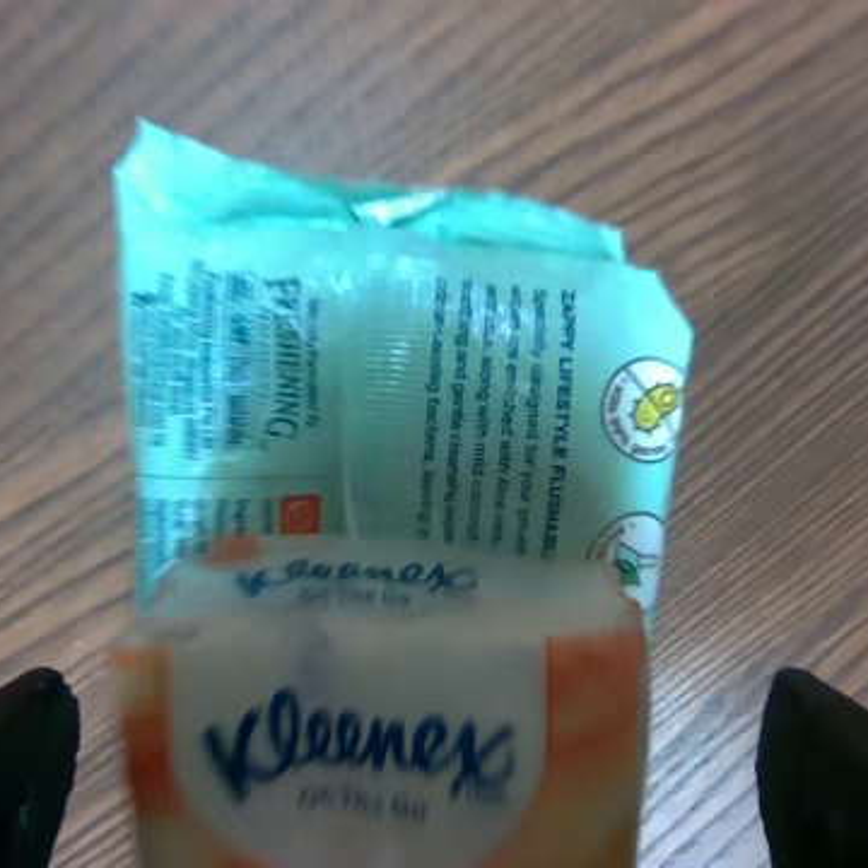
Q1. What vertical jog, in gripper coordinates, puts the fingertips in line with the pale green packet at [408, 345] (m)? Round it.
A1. 0.04 meters up

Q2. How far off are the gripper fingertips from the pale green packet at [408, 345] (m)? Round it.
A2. 0.04 meters

